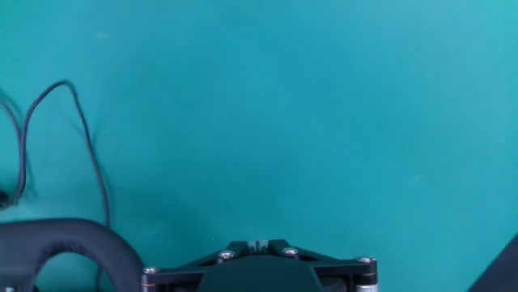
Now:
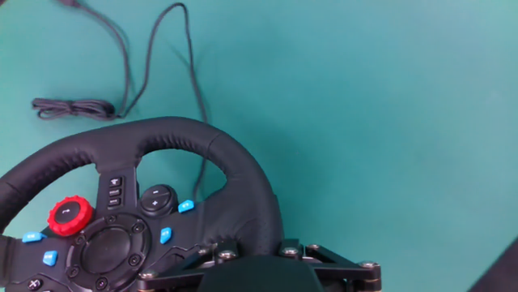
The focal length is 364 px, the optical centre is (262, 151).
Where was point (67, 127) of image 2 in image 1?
out of view
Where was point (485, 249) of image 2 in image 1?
out of view
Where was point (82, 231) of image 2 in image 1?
out of view
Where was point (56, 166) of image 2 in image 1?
out of view
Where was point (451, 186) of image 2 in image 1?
out of view
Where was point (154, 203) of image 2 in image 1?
out of view
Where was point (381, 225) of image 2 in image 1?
out of view
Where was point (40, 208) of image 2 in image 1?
out of view
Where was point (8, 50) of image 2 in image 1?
out of view
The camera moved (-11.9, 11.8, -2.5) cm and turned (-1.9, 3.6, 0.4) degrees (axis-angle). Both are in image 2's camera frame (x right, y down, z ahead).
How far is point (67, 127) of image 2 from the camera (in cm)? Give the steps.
Match in image 1: out of view, so can't triangulate
Depth by eye: about 44.3 cm
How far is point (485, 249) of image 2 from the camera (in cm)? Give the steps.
Match in image 1: out of view, so can't triangulate
Depth by eye: about 48.4 cm
